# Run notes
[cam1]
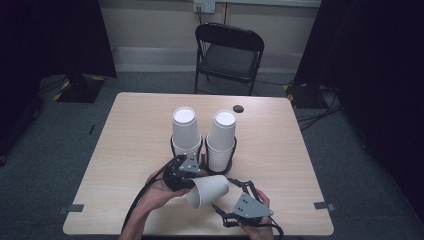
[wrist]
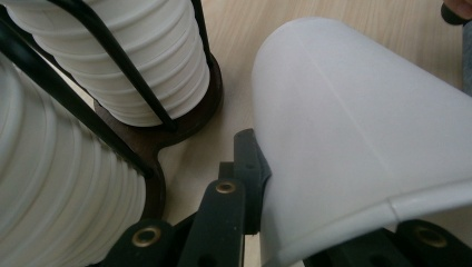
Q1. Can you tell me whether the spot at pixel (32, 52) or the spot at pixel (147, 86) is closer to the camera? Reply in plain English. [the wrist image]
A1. Should be the spot at pixel (32, 52).

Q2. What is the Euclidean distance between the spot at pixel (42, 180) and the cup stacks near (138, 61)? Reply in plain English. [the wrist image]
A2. Roughly 2.7 inches in a straight line.

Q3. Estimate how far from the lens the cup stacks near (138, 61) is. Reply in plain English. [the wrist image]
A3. 4.8 inches from the camera.

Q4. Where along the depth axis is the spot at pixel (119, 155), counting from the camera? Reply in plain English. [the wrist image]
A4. It's about 5.2 inches away.

